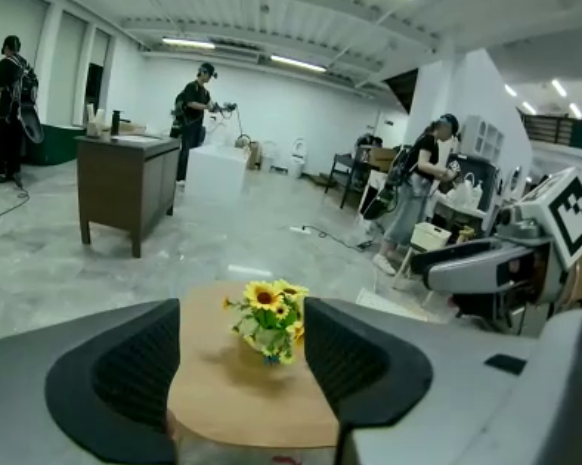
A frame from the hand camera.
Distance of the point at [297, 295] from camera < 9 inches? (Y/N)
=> N
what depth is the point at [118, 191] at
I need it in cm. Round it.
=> 105 centimetres
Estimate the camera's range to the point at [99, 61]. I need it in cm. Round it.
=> 268 centimetres
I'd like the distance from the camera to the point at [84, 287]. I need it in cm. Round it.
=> 91 centimetres
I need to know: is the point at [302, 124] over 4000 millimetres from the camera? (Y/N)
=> Y
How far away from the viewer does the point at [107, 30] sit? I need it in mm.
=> 2305 millimetres
